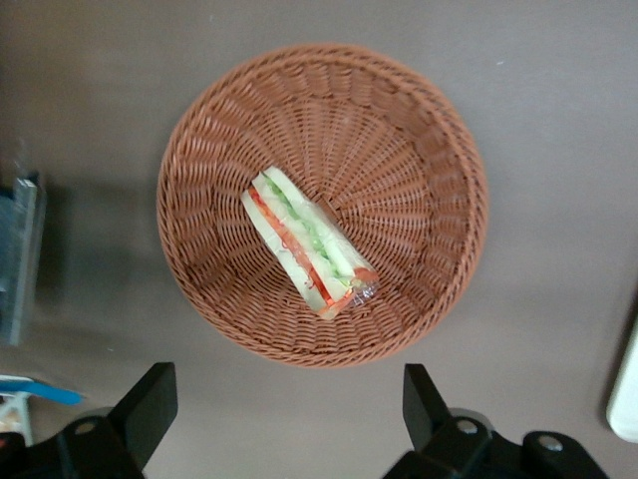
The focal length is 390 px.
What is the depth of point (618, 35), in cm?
34.0
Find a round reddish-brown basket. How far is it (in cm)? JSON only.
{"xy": [419, 151], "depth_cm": 35.9}
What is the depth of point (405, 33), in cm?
34.8
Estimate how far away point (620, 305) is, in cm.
40.9
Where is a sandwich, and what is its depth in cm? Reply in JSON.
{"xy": [310, 243], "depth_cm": 30.6}
